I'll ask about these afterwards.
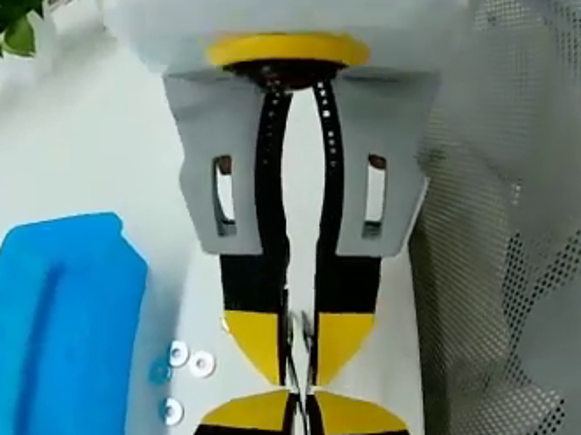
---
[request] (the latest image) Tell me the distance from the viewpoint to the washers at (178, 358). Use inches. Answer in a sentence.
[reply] Measured from the camera, the washers at (178, 358) are 8.0 in away.
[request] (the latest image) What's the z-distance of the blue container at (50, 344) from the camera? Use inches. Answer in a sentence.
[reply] The camera depth at the blue container at (50, 344) is 8.7 in.
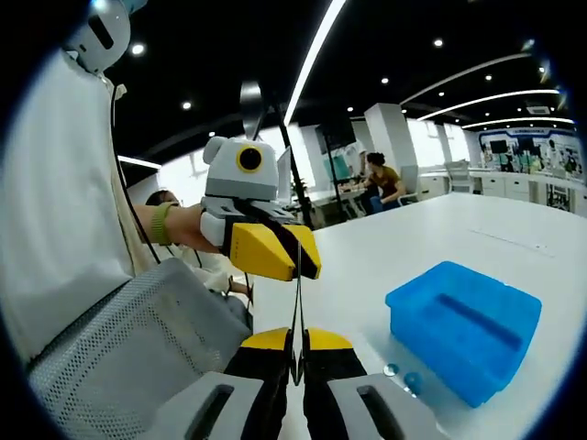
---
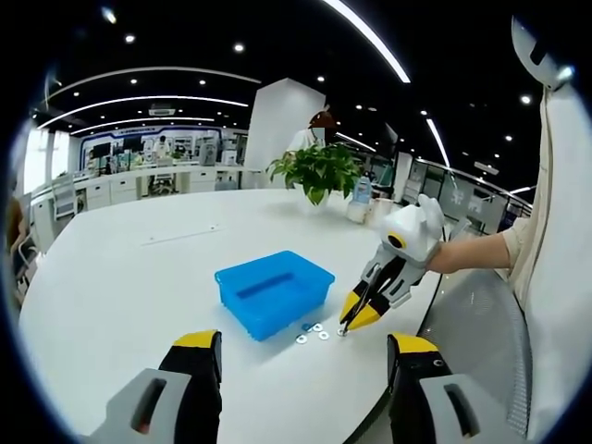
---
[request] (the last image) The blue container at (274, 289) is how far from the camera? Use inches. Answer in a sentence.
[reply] The blue container at (274, 289) is at a depth of 13.7 in.
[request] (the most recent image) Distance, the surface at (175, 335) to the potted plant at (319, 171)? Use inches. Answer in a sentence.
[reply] A string stretched from the surface at (175, 335) to the potted plant at (319, 171) would measure 26.2 in.
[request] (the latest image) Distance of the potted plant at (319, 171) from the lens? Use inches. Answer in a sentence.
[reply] Looking through the camera, the potted plant at (319, 171) is about 27.2 in away.
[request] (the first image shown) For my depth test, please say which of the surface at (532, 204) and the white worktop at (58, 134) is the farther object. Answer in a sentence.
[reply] For the surface at (532, 204) versus the white worktop at (58, 134), the deeper object is the white worktop at (58, 134).
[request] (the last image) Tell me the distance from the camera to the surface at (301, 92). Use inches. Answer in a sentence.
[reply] Along the camera's viewing axis, the surface at (301, 92) is 101.3 in out.
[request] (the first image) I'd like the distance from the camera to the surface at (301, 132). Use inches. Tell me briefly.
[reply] The surface at (301, 132) sits 11.7 in from the camera.
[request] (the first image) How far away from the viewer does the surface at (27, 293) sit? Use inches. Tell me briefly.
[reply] The depth of the surface at (27, 293) is 9.1 in.
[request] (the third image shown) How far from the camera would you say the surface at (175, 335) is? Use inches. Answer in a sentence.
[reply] Seen from the camera, the surface at (175, 335) lies at a depth of 8.0 in.
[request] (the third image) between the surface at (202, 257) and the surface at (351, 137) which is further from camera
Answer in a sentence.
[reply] When the surface at (202, 257) and the surface at (351, 137) are compared by camera distance, the farther is the surface at (351, 137).
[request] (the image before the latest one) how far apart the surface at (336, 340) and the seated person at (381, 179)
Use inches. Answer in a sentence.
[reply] The distance from the surface at (336, 340) to the seated person at (381, 179) is 85.2 in.
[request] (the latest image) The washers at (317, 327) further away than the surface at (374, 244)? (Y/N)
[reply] N
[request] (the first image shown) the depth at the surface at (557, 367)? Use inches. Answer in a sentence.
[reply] The distance between the lens and the surface at (557, 367) is 5.9 in.
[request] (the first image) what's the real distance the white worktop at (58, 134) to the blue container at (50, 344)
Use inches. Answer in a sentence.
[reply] The Euclidean distance from the white worktop at (58, 134) to the blue container at (50, 344) measures 11.2 in.
